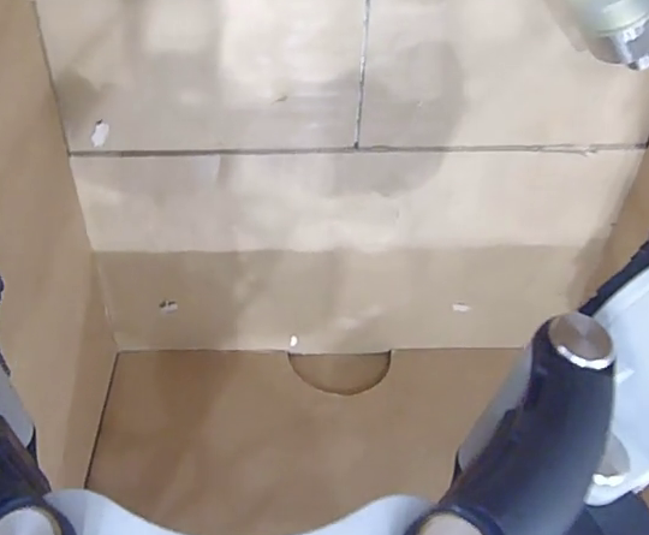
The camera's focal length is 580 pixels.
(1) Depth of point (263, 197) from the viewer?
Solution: approximately 232 mm
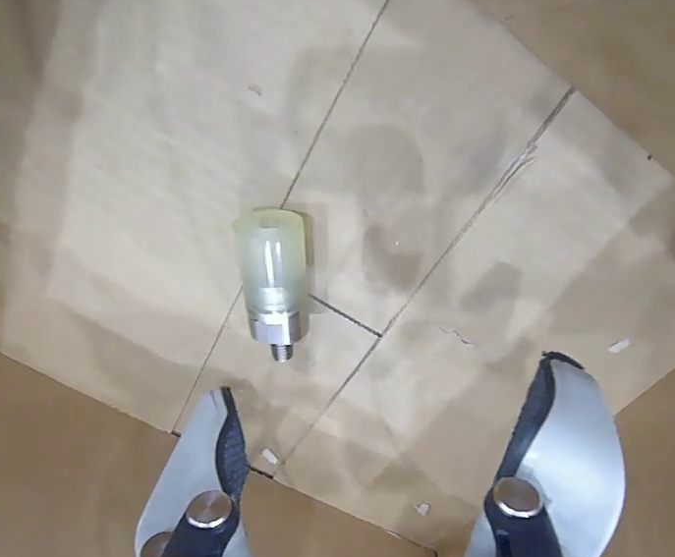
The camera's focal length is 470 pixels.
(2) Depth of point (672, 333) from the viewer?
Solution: approximately 188 mm
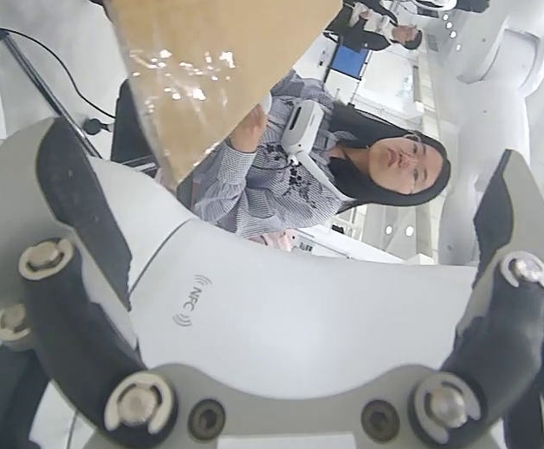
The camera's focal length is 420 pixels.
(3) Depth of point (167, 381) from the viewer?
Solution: approximately 70 mm
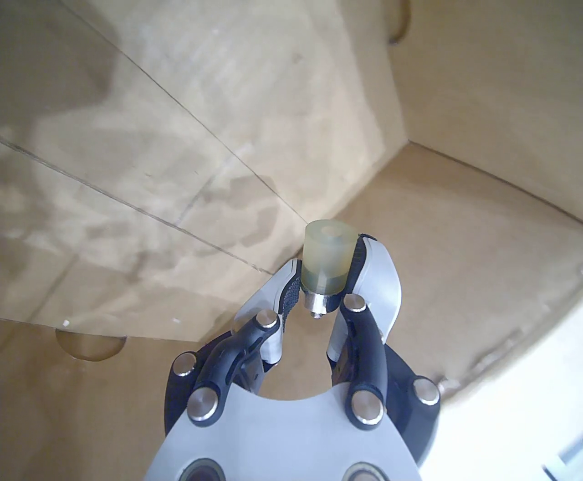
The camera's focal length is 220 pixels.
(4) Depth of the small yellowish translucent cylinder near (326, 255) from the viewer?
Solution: approximately 99 mm
